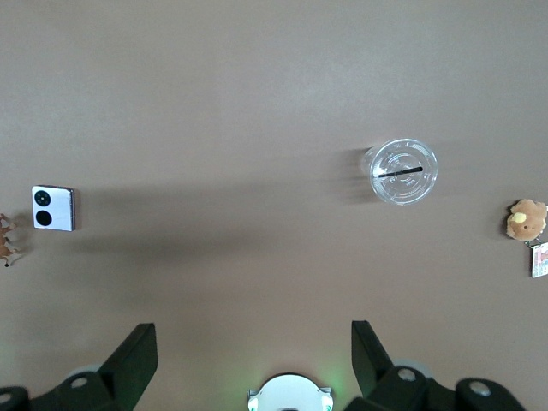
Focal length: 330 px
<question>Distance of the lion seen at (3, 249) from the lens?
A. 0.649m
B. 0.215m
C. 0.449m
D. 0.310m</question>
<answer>A</answer>
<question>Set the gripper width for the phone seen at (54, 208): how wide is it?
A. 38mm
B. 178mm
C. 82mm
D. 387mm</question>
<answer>C</answer>
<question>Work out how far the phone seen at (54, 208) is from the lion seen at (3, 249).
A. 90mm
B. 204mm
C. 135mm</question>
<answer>C</answer>
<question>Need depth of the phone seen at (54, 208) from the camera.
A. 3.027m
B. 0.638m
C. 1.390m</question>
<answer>B</answer>
